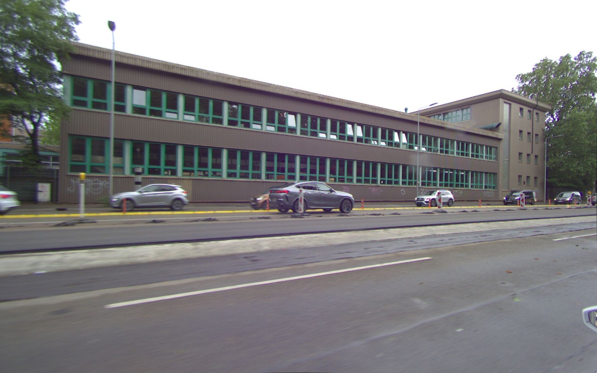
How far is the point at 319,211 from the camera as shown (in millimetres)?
14562

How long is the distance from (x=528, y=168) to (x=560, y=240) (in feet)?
181

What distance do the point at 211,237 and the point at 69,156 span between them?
740 inches

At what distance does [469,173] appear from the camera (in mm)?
51502

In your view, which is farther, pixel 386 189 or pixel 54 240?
pixel 386 189

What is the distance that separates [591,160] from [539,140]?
796cm

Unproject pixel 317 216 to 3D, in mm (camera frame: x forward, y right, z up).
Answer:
(12223, 656, -1052)

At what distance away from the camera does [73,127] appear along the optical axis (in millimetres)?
20729

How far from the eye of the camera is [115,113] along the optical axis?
22.0 metres

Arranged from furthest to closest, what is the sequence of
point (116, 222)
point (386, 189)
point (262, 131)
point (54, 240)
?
1. point (386, 189)
2. point (262, 131)
3. point (116, 222)
4. point (54, 240)

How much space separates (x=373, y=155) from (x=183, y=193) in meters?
22.9

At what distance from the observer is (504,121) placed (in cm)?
4993

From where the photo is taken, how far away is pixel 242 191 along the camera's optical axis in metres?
26.9

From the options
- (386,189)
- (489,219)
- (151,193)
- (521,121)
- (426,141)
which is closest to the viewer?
(489,219)

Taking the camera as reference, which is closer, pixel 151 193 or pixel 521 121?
pixel 151 193

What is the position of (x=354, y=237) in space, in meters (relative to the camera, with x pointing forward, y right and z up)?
(9.04, 1.60, -1.37)

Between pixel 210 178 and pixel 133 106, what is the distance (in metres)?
7.61

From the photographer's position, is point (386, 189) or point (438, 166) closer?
point (386, 189)

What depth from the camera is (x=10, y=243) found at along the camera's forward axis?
619 cm

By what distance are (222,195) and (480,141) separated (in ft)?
131

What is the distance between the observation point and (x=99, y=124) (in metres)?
21.5

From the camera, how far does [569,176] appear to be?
59.6 m

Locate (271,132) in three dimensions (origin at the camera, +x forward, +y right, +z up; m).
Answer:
(28.28, -2.69, 4.96)
